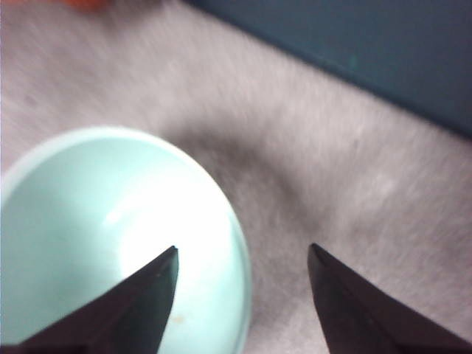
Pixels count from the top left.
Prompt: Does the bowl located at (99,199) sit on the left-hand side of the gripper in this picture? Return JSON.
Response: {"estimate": true}

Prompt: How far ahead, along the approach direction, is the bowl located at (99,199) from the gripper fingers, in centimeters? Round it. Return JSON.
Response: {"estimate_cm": 5}

